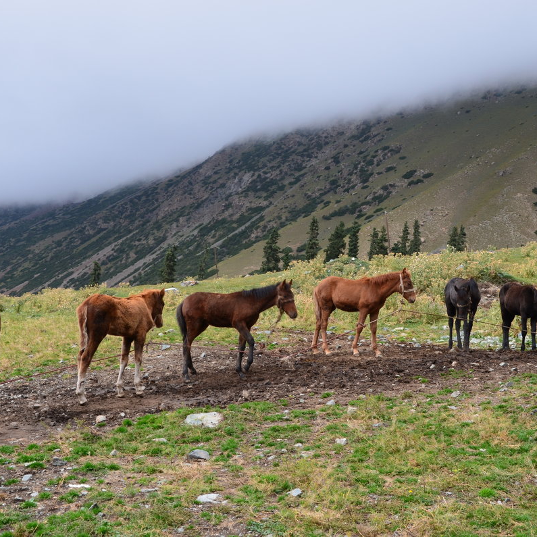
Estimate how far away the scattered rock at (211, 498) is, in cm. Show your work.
Edges: (196, 498), (222, 498)
Actual size ≈ 37.3 cm
Apparent size = 222 - 196 = 26 px
Focal length ≈ 460 px
Distance = focal length × actual size / apparent size = 460 × 37.3 / 26 = 659.9 cm
